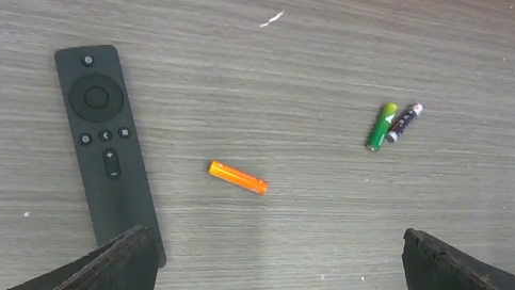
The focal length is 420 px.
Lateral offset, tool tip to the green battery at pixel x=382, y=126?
right by 78 millimeters
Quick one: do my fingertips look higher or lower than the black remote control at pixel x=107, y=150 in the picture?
lower
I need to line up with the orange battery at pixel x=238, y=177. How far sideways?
left by 33 millimeters
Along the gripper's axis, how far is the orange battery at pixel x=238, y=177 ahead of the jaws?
~113 millimeters
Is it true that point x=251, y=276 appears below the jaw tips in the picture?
yes
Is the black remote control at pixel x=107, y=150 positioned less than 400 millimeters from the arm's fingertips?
yes
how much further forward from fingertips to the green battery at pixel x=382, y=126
~173 millimeters
